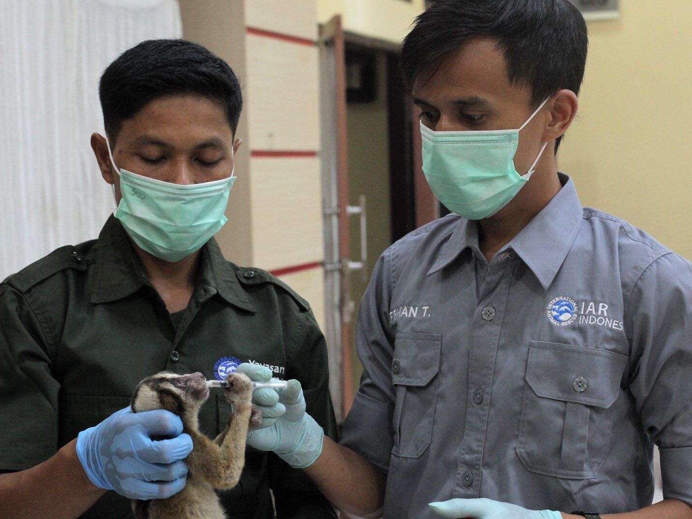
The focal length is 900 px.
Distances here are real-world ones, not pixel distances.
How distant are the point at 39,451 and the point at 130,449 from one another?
0.25m

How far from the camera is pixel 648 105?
22.0ft

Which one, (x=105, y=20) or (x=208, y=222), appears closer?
(x=208, y=222)

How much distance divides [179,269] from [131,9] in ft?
7.08

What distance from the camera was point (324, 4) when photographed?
18.0 ft

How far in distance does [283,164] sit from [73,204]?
1.18 meters

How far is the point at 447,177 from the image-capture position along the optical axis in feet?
4.65

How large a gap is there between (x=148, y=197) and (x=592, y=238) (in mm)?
722

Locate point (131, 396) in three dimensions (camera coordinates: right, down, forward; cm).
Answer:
(-34, 22, 143)

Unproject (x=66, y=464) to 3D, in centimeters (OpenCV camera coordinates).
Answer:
(-39, 29, 126)

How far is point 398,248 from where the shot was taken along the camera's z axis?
5.28 ft

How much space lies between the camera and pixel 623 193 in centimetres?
678

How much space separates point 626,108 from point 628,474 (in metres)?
5.86

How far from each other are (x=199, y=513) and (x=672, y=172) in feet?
19.9

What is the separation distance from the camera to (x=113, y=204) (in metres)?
3.28

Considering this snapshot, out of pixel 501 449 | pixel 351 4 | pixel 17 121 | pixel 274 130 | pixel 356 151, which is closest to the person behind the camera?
pixel 501 449

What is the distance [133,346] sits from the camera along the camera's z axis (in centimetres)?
147

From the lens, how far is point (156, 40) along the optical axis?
154 cm

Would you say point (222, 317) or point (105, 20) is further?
point (105, 20)

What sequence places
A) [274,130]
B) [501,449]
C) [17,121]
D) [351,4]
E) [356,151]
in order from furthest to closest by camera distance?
[356,151], [351,4], [274,130], [17,121], [501,449]

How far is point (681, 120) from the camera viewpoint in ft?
21.6

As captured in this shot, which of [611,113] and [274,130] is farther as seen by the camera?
[611,113]

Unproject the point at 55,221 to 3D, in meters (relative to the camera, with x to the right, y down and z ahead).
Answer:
(-0.97, -0.13, 3.04)
